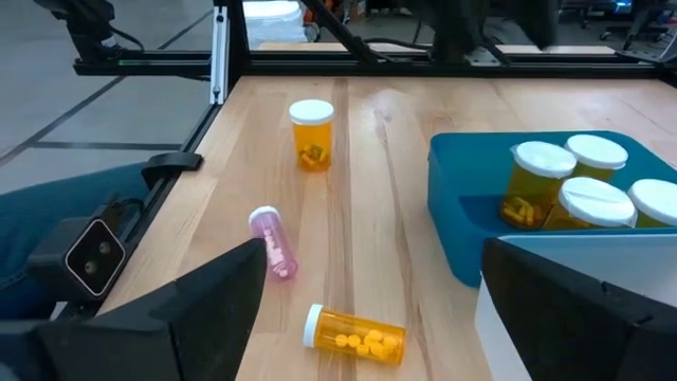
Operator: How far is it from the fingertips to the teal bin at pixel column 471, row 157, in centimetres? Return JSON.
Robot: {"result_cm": 24.3}
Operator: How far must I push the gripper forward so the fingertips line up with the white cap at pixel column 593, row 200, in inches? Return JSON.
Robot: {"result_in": 4.8}
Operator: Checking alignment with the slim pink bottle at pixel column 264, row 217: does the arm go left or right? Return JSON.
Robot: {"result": "left"}
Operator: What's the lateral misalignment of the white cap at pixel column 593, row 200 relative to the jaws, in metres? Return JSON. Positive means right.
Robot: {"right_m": 0.165}
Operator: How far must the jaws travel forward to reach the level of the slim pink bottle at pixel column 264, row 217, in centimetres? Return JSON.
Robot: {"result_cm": 16.5}
